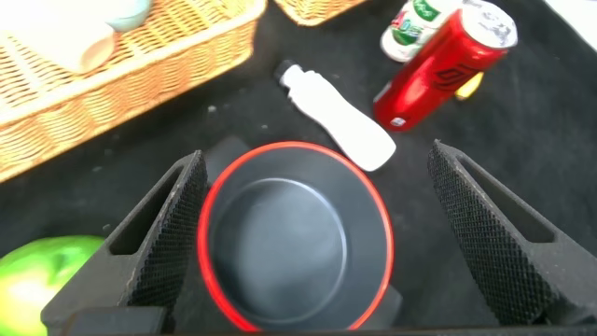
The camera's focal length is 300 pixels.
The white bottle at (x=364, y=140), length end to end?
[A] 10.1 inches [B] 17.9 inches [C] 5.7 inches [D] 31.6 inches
C
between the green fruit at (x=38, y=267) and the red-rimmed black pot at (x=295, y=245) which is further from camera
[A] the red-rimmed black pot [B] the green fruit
A
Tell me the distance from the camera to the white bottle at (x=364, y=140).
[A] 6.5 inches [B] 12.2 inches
B
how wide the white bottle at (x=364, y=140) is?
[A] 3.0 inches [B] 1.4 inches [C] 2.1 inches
B
